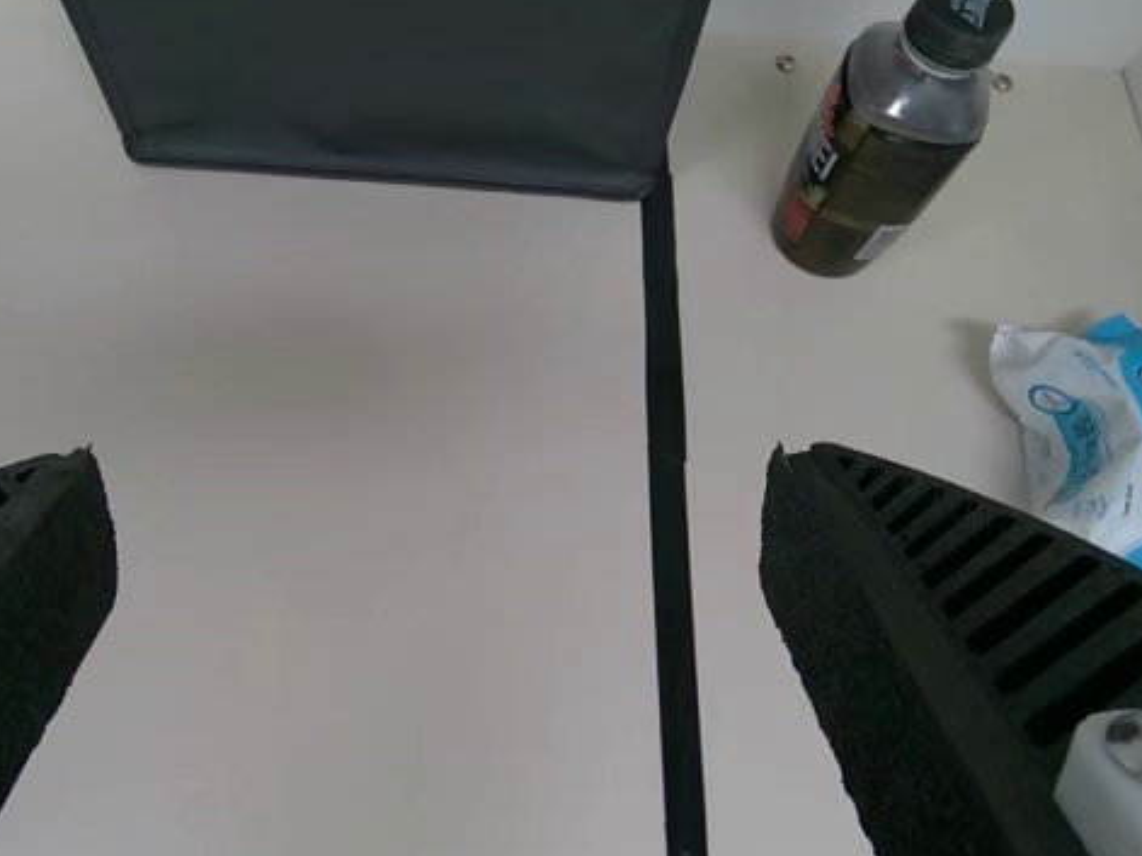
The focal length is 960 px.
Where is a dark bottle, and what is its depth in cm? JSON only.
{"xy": [905, 105], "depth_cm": 41.5}
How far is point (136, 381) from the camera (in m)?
0.471
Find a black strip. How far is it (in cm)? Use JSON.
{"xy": [663, 323], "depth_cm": 50.7}
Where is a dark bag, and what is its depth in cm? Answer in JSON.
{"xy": [437, 8], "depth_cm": 42.9}
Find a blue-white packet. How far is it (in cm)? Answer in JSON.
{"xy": [1121, 449], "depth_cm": 42.5}
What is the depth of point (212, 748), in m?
0.402
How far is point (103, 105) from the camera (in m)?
0.541
